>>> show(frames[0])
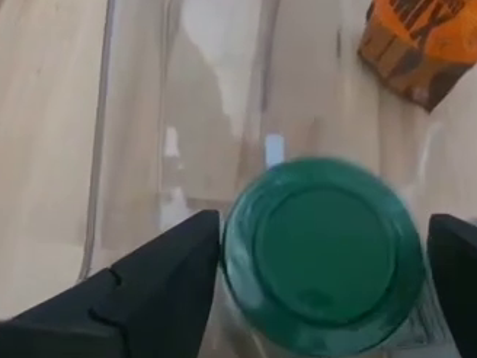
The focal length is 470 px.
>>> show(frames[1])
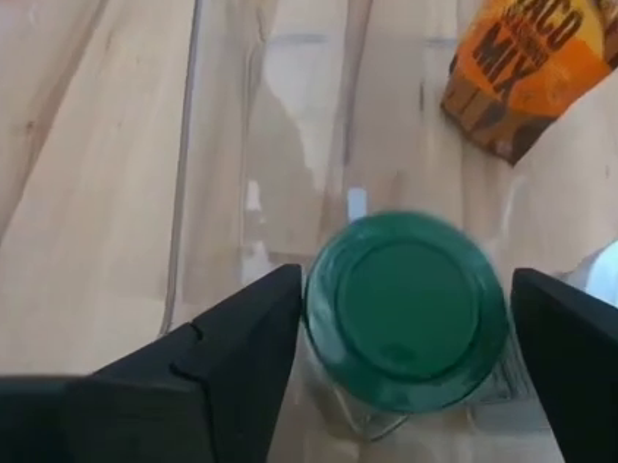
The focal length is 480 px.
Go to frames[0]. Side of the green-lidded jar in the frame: right.
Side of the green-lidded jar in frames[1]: right.
